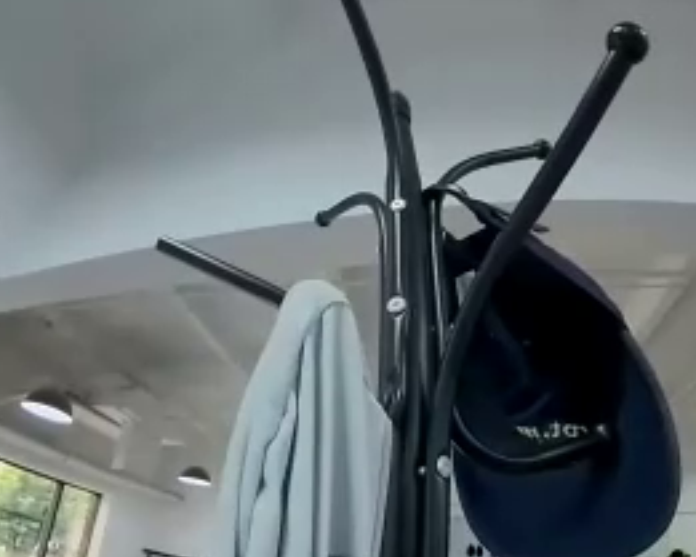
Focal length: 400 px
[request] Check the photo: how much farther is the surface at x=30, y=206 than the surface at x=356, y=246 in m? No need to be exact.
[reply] 0.4 meters.
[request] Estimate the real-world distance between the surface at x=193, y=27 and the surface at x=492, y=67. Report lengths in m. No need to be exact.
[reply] 1.5 meters.
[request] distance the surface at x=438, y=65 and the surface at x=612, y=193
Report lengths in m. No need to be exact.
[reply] 1.0 meters.
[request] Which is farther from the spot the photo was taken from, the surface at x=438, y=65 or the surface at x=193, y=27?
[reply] The surface at x=193, y=27.
